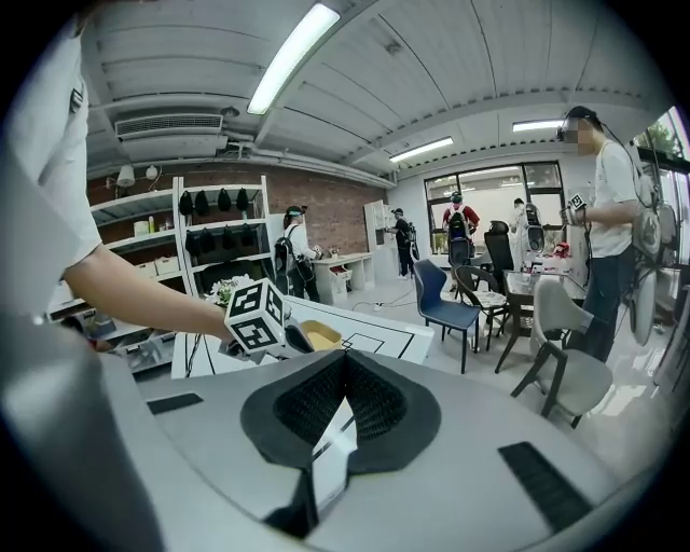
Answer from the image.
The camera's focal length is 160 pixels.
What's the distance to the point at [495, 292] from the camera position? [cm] Around 135.9 centimetres.
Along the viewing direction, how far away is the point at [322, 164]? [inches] 106.6 inches.
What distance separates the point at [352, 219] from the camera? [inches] 151.2 inches from the camera.
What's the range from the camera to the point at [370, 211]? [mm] Close to 3875 millimetres.
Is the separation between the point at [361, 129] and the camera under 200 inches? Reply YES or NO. YES.
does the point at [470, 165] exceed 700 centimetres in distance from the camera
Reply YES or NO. NO.
